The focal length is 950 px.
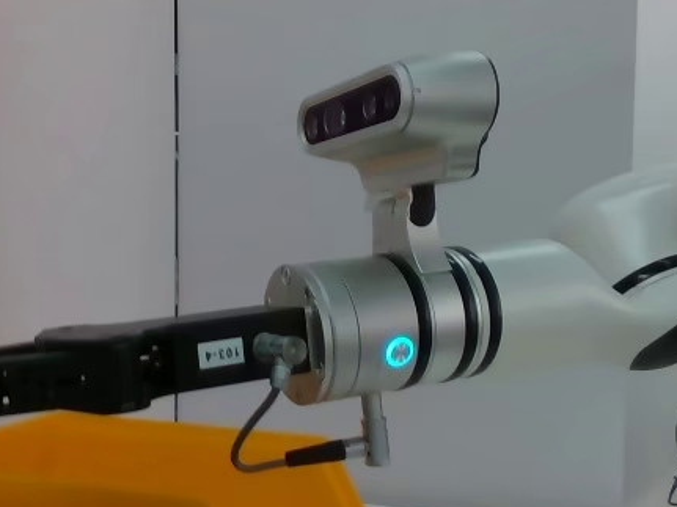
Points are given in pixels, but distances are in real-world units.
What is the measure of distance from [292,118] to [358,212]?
104 mm

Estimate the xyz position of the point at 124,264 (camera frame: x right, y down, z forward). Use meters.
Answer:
(-0.180, 0.009, 0.799)

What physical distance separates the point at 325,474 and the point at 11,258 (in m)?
0.293

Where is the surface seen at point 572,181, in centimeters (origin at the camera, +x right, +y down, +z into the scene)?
(18.7, -5.8, 78.5)

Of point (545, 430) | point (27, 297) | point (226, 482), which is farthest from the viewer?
point (545, 430)

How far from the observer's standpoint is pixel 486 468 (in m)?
0.801

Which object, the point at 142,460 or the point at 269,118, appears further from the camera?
the point at 269,118

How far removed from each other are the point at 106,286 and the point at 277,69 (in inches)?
9.79

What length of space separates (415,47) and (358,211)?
14.5cm

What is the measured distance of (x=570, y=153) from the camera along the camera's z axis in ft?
2.577

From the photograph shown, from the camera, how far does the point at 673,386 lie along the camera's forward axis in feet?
7.185

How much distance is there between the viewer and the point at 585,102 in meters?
0.784

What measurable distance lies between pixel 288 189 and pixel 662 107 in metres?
1.543

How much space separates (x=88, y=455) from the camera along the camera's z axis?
54.4cm

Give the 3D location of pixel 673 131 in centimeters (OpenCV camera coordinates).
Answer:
(73.2, -26.7, 216.7)

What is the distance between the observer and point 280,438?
509 millimetres

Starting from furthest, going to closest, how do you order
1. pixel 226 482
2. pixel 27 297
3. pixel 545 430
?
pixel 545 430
pixel 27 297
pixel 226 482

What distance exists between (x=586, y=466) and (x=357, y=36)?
1.341 ft

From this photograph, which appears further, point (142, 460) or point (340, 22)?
point (340, 22)

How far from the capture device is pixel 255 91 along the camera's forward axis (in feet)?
2.840

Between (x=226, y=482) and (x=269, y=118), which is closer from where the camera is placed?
(x=226, y=482)

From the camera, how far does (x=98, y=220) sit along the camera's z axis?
763 mm

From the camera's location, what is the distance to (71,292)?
725 millimetres
